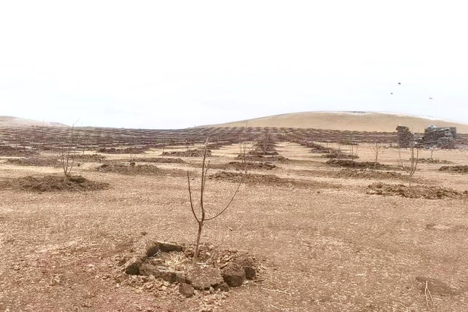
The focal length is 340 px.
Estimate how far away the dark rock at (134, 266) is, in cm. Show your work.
Opposite edges: (124, 272), (143, 261)
True span ≈ 31.5 cm
Span in the image = √((143 - 124)² + (272 - 261)²) = 22 px
Depth = focal length · true span / span in the image = 340 · 31.5 / 22 = 486.8 cm
